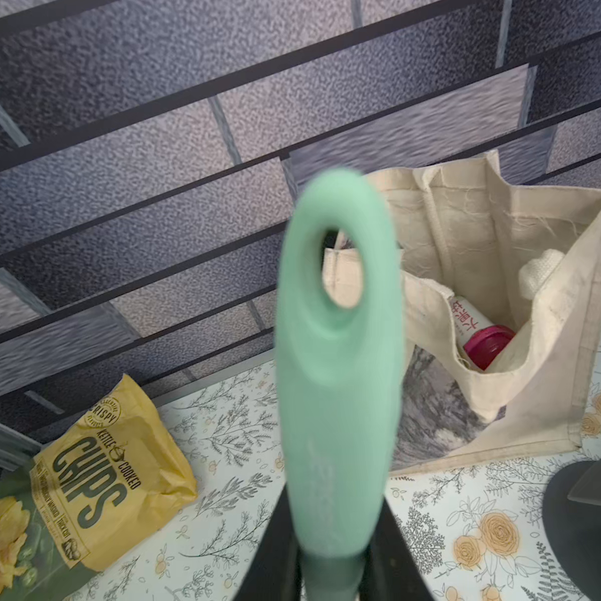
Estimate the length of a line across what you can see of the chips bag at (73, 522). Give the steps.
True size ≈ 16.5 cm
Opposite edges: (28, 463), (107, 566)
Size in pixels = √((107 - 28)² + (566 - 463)²) = 130 px
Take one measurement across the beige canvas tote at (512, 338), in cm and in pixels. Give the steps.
True size ≈ 32.6 cm
Opposite edges: (497, 155), (523, 455)
Size in pixels = √((523 - 497)² + (455 - 155)²) = 301 px
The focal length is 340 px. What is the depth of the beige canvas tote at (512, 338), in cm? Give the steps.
Distance = focal length · true size / size in pixels = 340 · 32.6 / 301 = 36.8 cm
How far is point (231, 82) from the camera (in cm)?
34.6
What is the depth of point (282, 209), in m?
0.457
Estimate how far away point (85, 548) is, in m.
0.389
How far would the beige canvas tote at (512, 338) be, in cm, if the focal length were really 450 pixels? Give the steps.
Distance = focal length · true size / size in pixels = 450 · 32.6 / 301 = 48.7 cm
